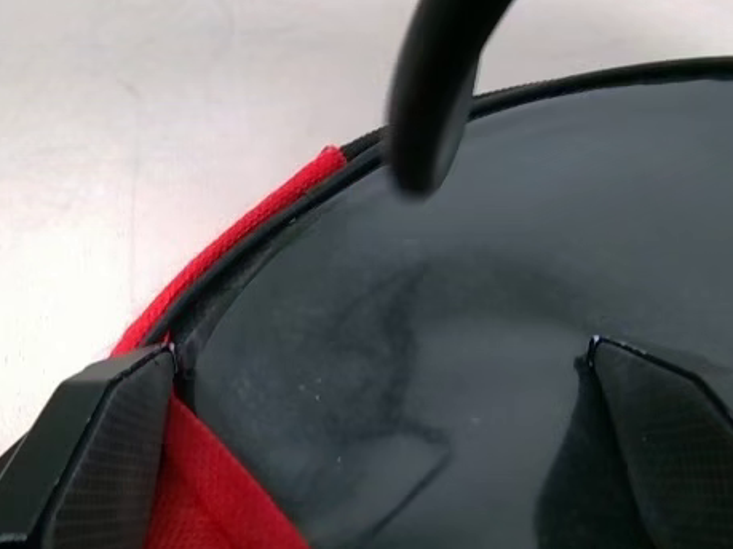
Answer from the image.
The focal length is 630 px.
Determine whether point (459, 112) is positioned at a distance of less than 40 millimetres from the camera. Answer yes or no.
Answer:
no
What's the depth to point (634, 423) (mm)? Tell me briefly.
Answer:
Seen from the camera, point (634, 423) lies at a depth of 89 millimetres.
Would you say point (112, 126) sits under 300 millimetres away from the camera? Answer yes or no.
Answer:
yes
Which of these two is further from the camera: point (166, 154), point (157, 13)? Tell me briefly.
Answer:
Comparing how far point (166, 154) and point (157, 13) are from the camera, the farther is point (157, 13).
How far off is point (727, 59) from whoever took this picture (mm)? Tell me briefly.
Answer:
The camera sees point (727, 59) at a depth of 165 millimetres.
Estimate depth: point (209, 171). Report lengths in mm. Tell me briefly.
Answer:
From the lens, point (209, 171) is about 137 millimetres away.
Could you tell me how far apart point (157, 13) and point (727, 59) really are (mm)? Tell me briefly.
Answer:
Point (727, 59) lies at a distance from point (157, 13) of about 148 millimetres.
